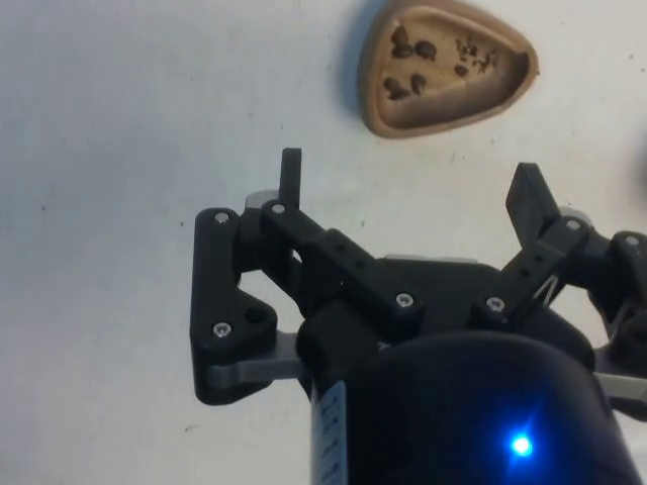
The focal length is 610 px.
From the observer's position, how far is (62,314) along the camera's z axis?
427 millimetres

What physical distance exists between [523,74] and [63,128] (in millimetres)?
252

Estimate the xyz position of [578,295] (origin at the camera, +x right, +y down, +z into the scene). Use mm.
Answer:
(193, 32, 473)

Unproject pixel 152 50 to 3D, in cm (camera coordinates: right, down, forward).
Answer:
(-8.8, -10.3, 31.4)

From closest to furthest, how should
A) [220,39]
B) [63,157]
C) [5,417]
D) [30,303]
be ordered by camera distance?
[220,39], [63,157], [30,303], [5,417]

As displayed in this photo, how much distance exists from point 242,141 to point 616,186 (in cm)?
24.5

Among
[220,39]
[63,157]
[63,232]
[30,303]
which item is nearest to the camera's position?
[220,39]

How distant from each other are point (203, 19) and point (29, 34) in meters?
0.084

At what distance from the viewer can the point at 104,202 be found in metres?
0.371

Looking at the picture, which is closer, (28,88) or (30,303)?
(28,88)

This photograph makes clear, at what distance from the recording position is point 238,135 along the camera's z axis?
0.351m

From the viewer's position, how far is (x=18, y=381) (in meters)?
0.467

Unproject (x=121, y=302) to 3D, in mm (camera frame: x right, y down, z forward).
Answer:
(-141, 34, 426)

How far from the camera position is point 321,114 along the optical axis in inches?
13.72

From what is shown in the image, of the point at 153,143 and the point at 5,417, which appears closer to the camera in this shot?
the point at 153,143

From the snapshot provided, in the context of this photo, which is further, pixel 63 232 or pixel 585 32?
pixel 63 232

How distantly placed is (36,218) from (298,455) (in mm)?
327

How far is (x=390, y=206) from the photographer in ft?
1.304

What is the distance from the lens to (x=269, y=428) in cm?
54.5

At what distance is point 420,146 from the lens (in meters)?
0.369

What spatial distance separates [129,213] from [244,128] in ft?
0.302

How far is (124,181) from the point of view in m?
0.363

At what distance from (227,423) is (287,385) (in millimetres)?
70
